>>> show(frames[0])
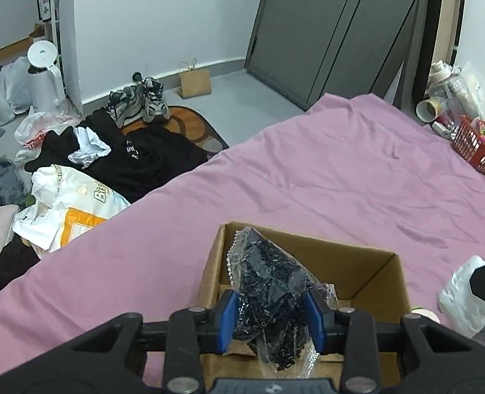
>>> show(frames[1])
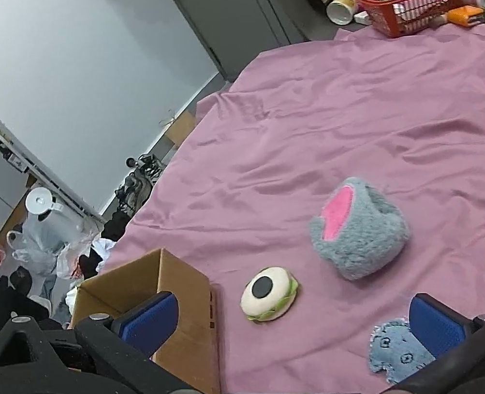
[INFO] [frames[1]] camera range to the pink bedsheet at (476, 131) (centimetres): 33.7
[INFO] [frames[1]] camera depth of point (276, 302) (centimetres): 33.8
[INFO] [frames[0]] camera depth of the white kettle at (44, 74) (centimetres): 88.2
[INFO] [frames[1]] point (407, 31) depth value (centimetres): 54.6
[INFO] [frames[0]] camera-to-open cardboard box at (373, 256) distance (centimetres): 23.9
